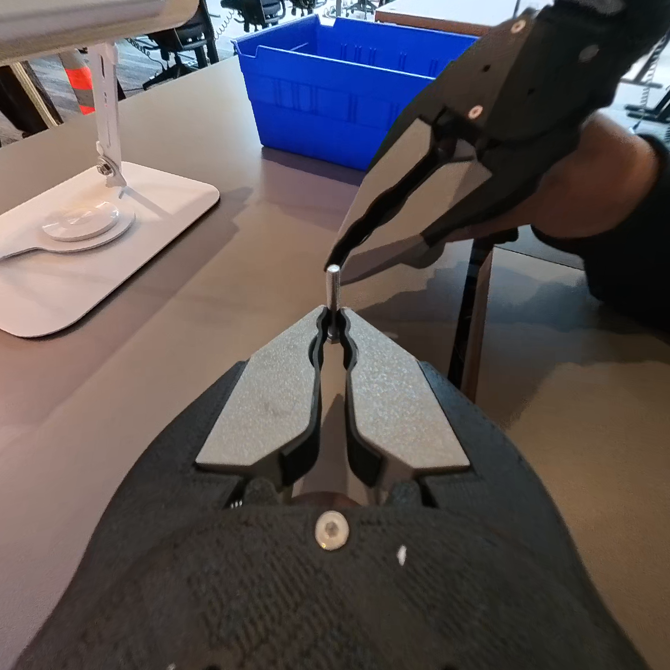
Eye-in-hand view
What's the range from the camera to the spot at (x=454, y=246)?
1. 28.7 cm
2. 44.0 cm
1
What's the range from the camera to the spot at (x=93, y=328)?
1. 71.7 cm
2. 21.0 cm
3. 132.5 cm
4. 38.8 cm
2
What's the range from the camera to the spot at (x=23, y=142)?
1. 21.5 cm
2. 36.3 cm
2
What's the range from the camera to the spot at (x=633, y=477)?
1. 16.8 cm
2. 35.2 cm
1
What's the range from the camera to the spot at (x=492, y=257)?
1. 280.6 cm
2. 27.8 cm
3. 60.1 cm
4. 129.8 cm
2
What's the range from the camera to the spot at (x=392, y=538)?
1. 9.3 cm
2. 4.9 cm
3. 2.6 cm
2
